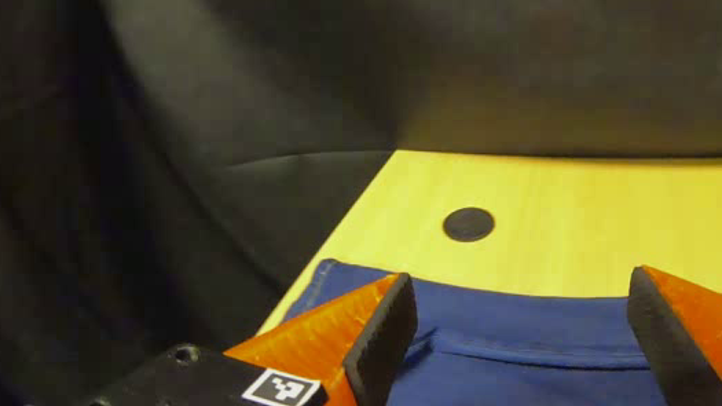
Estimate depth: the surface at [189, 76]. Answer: Approximately 0.631 m.
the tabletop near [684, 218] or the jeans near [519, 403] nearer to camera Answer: Pretty sure it's the jeans.
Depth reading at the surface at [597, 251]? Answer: About 0.358 m.
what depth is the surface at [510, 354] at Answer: It's about 0.298 m away.
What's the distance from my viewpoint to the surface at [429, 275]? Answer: About 0.410 m.
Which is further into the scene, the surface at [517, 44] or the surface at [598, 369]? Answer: That would be the surface at [517, 44].
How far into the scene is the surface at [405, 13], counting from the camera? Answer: It's roughly 0.419 m from the lens.
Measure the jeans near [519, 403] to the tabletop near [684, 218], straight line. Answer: Straight line: 0.258 m.
